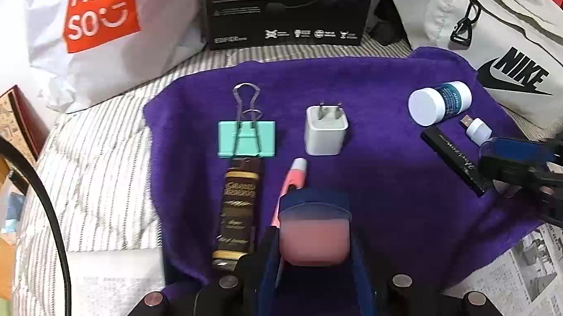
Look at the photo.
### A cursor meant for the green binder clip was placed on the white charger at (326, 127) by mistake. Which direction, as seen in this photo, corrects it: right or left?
Left

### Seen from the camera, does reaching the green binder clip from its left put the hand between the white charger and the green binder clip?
No

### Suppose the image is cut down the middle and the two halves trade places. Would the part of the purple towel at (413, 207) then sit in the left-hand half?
Yes

